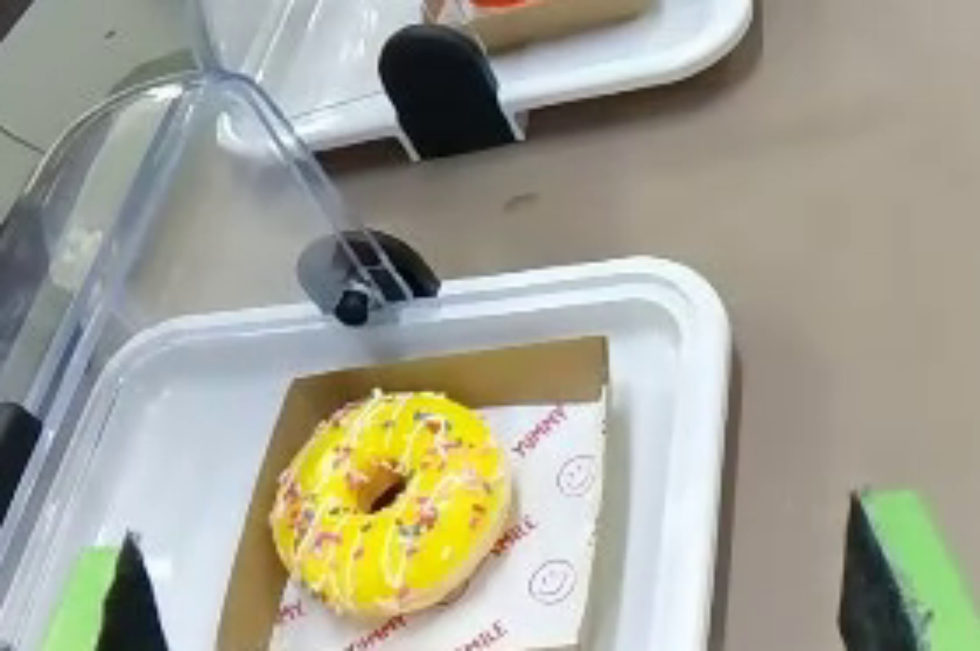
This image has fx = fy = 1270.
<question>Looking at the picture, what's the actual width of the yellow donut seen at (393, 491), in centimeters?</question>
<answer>Looks like 9.1 centimeters.</answer>
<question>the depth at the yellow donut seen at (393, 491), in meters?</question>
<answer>About 0.476 meters.</answer>
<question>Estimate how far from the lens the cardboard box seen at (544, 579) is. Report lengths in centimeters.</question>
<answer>I'd estimate 43.7 centimeters.</answer>
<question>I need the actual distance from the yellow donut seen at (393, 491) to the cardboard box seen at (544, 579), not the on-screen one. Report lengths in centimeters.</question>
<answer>I'd say 7.2 centimeters.</answer>
